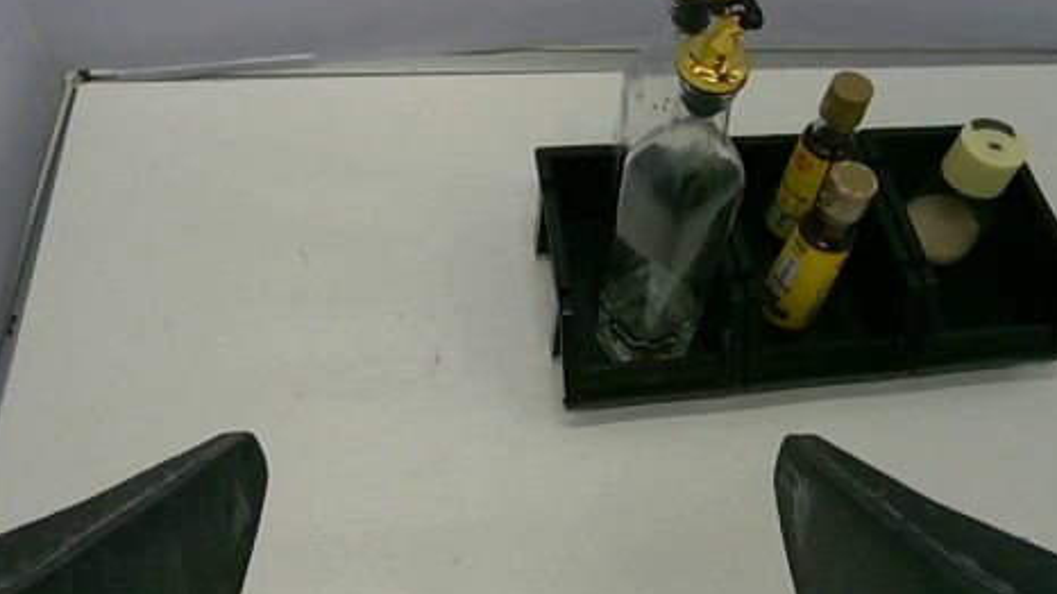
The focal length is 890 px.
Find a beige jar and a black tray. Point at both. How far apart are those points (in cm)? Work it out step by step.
Beige jar: pixel (976, 159), depth ~ 60.4 cm
Black tray: pixel (835, 363), depth ~ 59.6 cm
Difference across the image ~ 17.2 cm
Depth difference = 60.4 - 59.6 = 0.8 cm
Straight-line distance = sqrt(difference across the image**2 + depth difference**2) = sqrt(17.2**2 + 0.8**2) = 17.2 cm
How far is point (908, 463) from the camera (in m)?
0.60
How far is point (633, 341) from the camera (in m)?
0.58
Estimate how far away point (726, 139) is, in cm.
45.5
